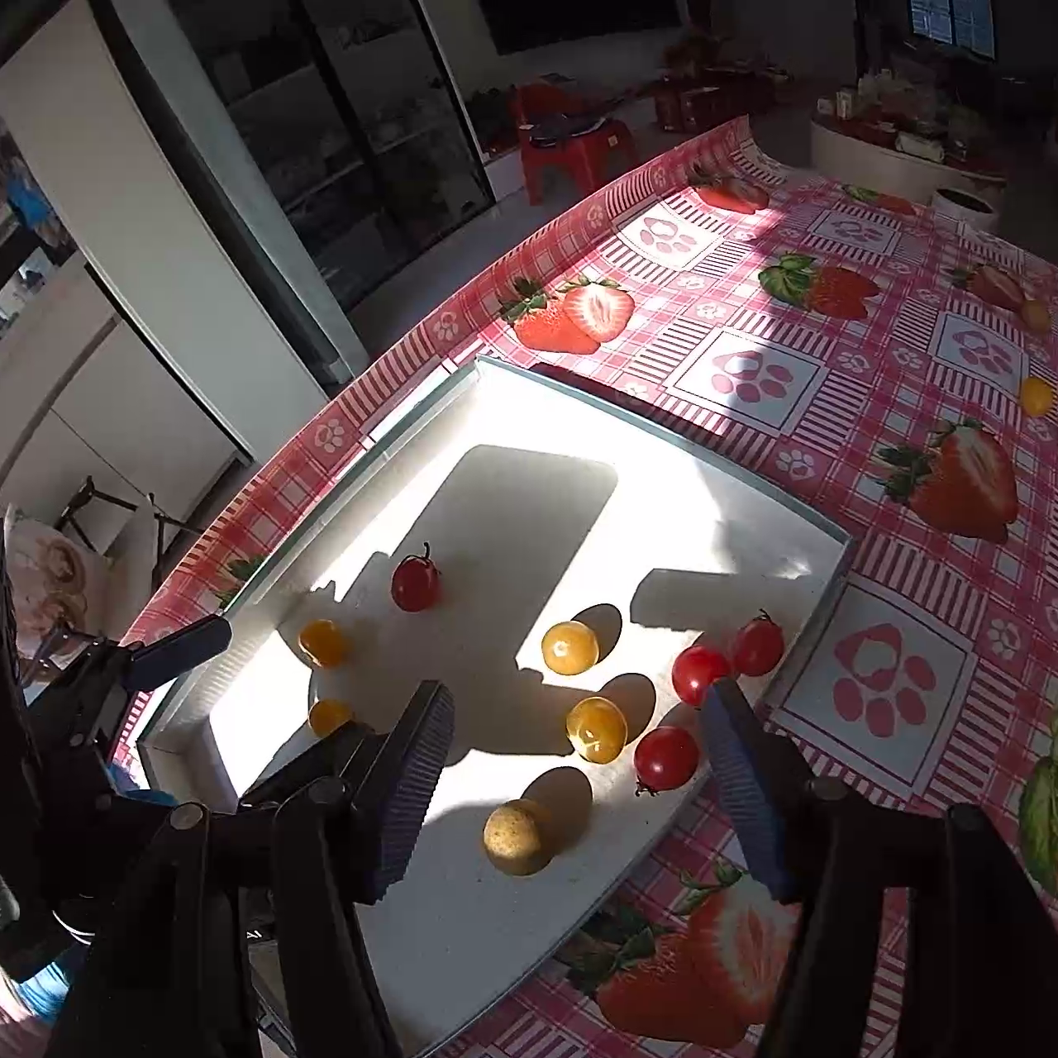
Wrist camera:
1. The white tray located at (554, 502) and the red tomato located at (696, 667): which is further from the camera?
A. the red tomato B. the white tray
B. the white tray
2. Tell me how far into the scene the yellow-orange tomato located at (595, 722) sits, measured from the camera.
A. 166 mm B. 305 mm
A. 166 mm
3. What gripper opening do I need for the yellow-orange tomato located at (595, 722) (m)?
0.020 m
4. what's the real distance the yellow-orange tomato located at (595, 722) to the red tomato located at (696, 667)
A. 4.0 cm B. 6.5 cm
A. 4.0 cm
